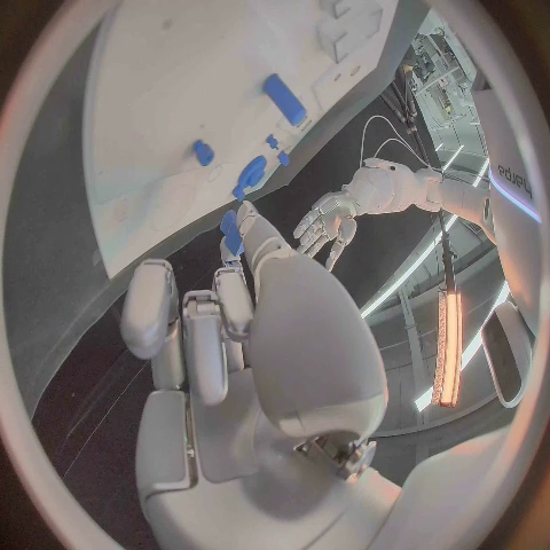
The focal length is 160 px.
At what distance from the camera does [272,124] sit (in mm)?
173

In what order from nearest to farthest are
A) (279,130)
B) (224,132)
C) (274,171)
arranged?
(224,132) → (279,130) → (274,171)

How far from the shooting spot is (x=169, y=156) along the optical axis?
82 mm

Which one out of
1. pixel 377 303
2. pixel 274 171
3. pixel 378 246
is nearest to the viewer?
pixel 274 171

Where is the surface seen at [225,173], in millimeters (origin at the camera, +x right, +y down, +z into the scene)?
(-63, -113, 196)

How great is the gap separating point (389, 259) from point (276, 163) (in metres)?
1.248

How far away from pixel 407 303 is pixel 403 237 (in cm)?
174.9

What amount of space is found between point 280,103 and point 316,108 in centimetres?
19.6

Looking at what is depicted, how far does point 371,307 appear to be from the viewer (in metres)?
2.089

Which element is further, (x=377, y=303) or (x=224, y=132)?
(x=377, y=303)

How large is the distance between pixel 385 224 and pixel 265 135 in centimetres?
124.4

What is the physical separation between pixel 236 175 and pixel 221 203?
65 millimetres

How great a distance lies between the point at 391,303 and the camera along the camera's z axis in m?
2.442

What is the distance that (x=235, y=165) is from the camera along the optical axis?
19.9 centimetres

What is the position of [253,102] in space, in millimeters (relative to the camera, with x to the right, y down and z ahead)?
(-14, -115, 100)

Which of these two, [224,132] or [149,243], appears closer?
[224,132]

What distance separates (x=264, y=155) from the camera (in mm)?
250

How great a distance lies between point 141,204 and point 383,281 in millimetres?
1527

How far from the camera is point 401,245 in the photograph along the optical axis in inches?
40.66

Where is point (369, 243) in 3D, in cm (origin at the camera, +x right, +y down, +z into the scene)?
(79.5, -19.5, 107.9)

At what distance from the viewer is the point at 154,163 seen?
0.247 ft

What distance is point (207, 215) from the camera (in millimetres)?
276

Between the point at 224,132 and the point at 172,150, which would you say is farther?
the point at 224,132
